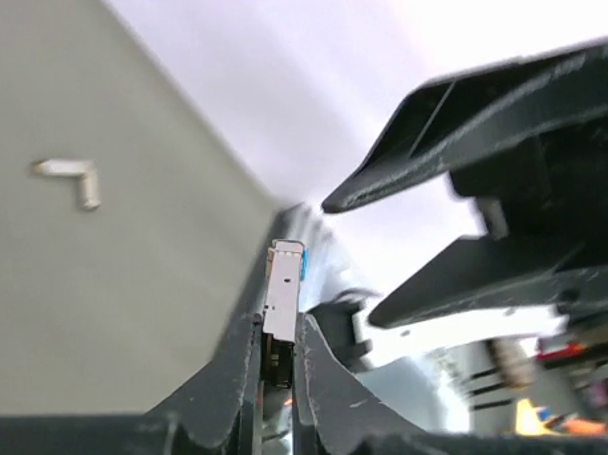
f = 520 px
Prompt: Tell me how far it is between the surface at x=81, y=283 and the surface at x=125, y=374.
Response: 3.8 in.

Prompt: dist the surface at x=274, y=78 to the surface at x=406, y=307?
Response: 22.5 in.

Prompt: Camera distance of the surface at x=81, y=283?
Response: 18.8 in.

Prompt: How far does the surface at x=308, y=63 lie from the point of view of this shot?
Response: 28.1 in.

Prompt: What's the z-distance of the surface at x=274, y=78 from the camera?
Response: 29.0 in.

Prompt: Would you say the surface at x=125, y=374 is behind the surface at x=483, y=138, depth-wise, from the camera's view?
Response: Yes.

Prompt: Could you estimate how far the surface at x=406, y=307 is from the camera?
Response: 8.9 in.

